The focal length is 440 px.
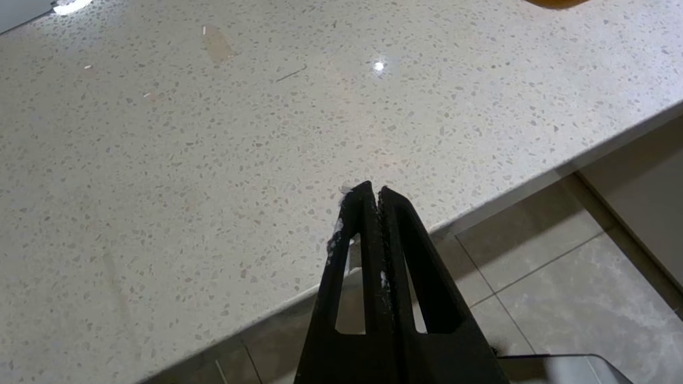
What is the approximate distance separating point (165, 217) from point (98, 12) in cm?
20.1

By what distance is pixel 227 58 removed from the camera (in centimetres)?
33.7

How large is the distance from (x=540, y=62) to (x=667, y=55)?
0.318ft

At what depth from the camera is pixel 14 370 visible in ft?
0.758

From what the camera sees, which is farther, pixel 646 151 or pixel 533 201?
pixel 533 201

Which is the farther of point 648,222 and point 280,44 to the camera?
point 648,222

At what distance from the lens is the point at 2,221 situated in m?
0.273

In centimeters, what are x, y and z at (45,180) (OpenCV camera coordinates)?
(-19.5, -0.8, 28.7)

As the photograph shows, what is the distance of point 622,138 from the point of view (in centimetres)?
31.3

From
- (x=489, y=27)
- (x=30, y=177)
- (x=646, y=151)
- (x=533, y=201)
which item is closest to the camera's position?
(x=30, y=177)

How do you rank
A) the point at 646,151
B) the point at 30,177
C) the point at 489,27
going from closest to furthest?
the point at 30,177, the point at 489,27, the point at 646,151

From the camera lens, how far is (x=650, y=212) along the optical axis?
1023 millimetres

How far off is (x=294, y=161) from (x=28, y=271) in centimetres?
17.4

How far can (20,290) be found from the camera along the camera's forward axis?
9.92 inches

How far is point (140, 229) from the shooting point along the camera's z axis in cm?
27.1

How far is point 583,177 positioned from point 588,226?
137 millimetres

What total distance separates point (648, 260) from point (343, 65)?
1187mm

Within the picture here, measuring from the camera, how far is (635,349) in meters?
1.062

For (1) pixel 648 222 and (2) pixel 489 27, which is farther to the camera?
(1) pixel 648 222

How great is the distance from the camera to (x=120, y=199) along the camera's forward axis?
28.1cm

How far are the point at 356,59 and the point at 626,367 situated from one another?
43.18 inches

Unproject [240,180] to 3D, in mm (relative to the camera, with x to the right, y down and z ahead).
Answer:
(-65, -7, 288)

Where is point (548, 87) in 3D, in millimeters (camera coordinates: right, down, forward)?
(150, -75, 325)
